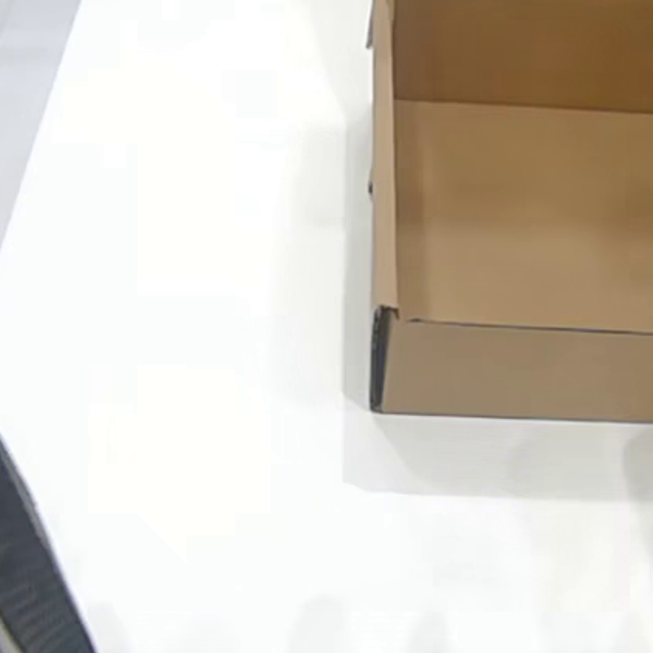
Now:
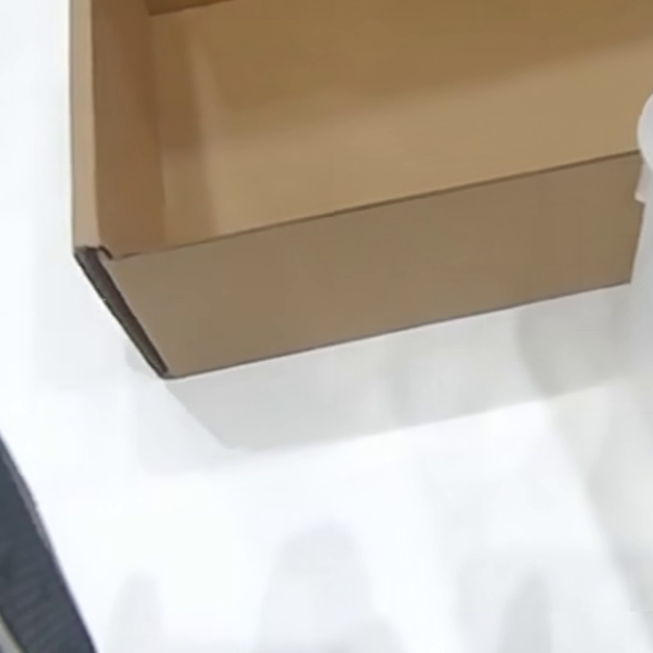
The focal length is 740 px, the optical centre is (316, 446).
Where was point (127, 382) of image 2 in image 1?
[341, 407]
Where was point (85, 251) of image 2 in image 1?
[381, 309]
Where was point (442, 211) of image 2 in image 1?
[650, 347]
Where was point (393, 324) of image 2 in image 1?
[566, 416]
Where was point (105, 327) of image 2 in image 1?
[323, 356]
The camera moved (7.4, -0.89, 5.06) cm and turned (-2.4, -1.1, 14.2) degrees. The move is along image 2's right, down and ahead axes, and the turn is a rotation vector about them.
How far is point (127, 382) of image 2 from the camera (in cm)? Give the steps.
Same point in image 1: (341, 407)
Lens distortion: small
With the camera's turn undone = (341, 407) rotated by (2.4, 1.1, -14.2) degrees = (341, 369)
Shift in x = 341 - 127 = 214 px
Pixels from centre = 341 - 316 = 25 px
Depth = (focal length × move right - pixels from centre × move ahead) / shift = (740 × 7.4 - 25 × 5.06) / 214 = (5476 - 126.5) / 214 = 5349.5 / 214 = 25.0 cm
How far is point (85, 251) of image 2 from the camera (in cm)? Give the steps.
Same point in image 1: (381, 309)
Lens distortion: small
With the camera's turn undone = (381, 309) rotated by (2.4, 1.1, -14.2) degrees = (356, 263)
Shift in x = 356 - 85 = 271 px
Pixels from centre = 356 - 316 = 40 px
Depth = (focal length × move right - pixels from centre × move ahead) / shift = (740 × 7.4 - 40 × 5.06) / 271 = (5476 - 202.4) / 271 = 5273.6 / 271 = 19.5 cm
